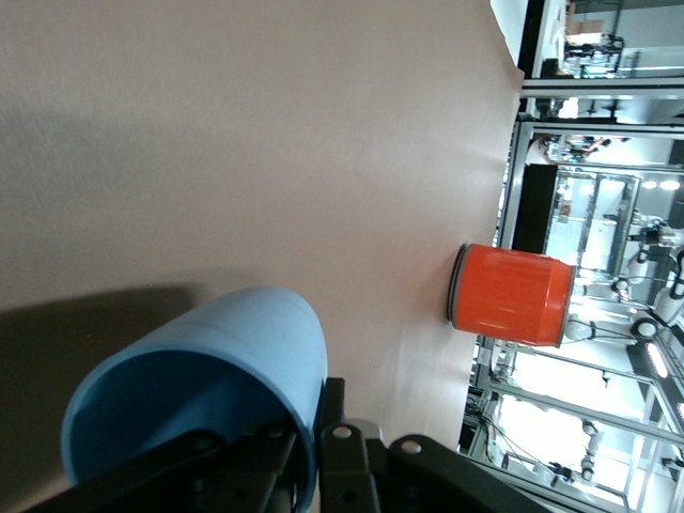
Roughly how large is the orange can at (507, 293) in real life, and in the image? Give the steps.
Physical size ~ 19.9 cm
Edge pixels: (451, 282), (567, 306)
Size in pixels = sqrt((567 - 451)**2 + (306 - 282)**2) = 118 px
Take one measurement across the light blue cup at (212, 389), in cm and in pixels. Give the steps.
Physical size ~ 6.6 cm
Edge pixels: (88, 376), (317, 401)
Size in pixels = sqrt((317 - 88)**2 + (401 - 376)**2) = 230 px
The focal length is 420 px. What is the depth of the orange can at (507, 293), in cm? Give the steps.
Distance = focal length * physical size / size in pixels = 420 * 19.9 / 118 = 70.8 cm
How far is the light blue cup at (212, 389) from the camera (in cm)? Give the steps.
Distance = focal length * physical size / size in pixels = 420 * 6.6 / 230 = 12.1 cm
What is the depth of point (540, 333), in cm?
73.2
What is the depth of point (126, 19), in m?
0.161
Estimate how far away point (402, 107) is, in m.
0.427
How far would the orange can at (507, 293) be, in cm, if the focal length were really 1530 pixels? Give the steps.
Distance = focal length * physical size / size in pixels = 1530 * 19.9 / 118 = 258.0 cm
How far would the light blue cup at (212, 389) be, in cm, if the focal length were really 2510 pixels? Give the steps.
Distance = focal length * physical size / size in pixels = 2510 * 6.6 / 230 = 72.0 cm
